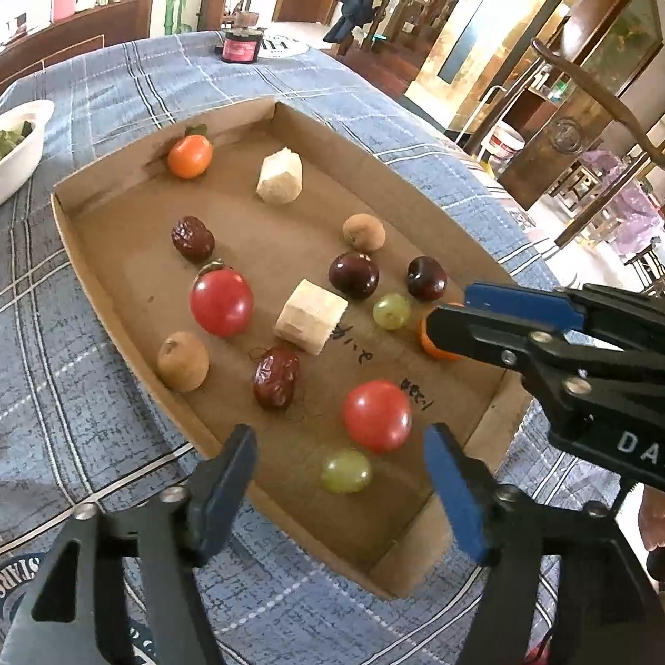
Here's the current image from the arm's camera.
* **closest between the tomato at (x=375, y=409) and the cardboard tray:** the tomato
* **the tomato at (x=375, y=409)_width:** 0.03 meters
* **depth to the orange at (x=191, y=155):** 0.18 meters
